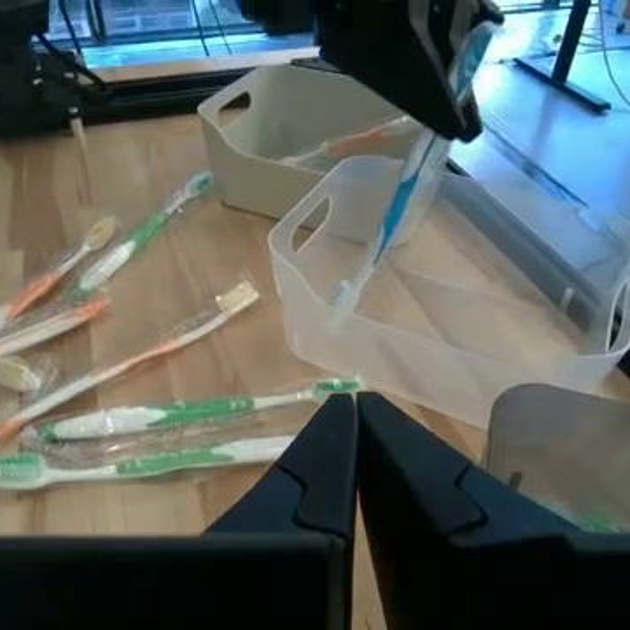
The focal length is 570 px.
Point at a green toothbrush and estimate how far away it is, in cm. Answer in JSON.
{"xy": [119, 420], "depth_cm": 31.7}
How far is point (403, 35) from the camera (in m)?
0.265
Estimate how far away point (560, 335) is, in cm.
38.2
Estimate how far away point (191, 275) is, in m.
0.426
